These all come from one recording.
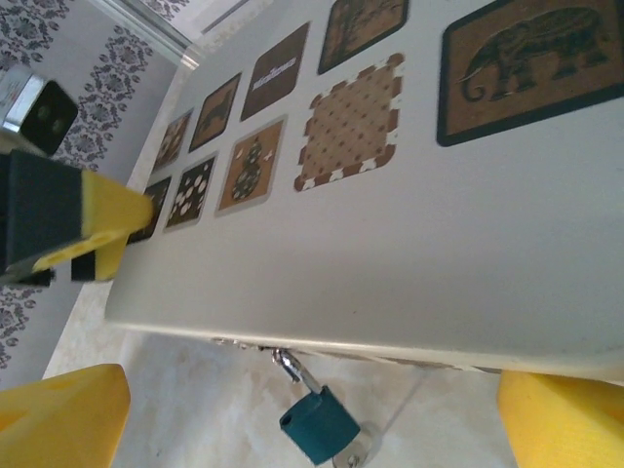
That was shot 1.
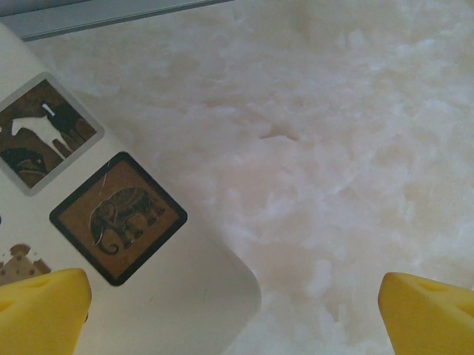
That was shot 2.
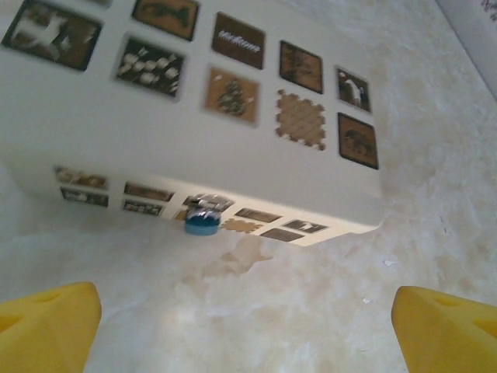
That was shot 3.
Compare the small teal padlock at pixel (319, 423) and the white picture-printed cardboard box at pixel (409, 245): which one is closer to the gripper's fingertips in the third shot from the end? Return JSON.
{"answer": "white picture-printed cardboard box"}
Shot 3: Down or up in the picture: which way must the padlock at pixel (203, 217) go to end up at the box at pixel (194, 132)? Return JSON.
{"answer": "up"}
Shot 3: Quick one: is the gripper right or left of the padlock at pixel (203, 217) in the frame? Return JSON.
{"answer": "right"}
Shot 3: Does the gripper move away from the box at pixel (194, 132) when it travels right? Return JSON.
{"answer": true}
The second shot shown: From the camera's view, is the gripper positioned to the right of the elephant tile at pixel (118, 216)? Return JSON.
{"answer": true}
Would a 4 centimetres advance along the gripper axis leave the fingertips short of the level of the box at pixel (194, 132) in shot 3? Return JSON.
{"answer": true}
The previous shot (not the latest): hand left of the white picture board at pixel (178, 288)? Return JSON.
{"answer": false}
